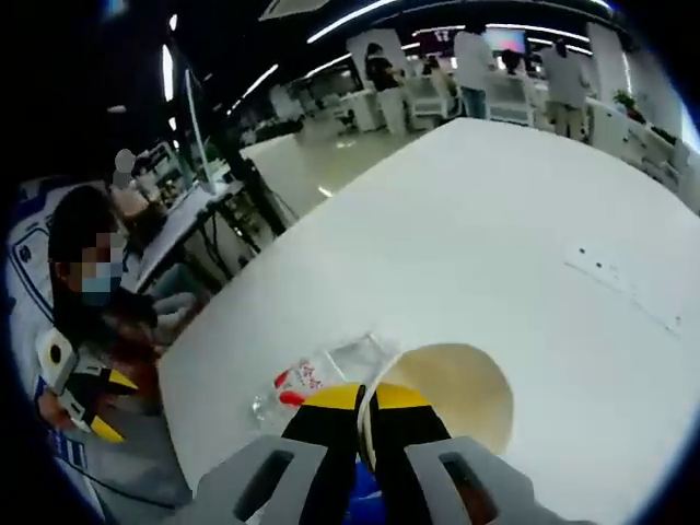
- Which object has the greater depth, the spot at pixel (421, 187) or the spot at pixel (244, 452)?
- the spot at pixel (421, 187)
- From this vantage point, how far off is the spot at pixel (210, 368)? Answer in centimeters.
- 27.8 cm
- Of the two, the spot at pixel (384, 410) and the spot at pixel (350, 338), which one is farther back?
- the spot at pixel (350, 338)
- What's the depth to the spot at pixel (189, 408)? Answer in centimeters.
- 23.5 cm
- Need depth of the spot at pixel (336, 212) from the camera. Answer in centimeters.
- 44.1 cm
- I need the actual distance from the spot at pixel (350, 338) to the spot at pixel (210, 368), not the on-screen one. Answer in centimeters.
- 23.2 cm
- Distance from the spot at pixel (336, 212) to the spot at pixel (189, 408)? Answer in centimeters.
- 44.1 cm
